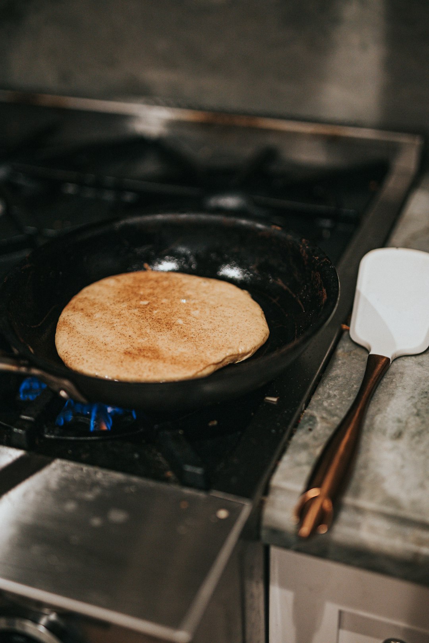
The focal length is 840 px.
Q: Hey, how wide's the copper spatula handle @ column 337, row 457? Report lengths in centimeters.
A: 2.1 centimeters.
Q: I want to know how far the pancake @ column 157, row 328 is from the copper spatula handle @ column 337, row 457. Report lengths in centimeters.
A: 19.3 centimeters.
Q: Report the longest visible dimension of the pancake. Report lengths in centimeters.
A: 17.1 centimeters.
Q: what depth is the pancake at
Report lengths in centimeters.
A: 67.8 centimeters.
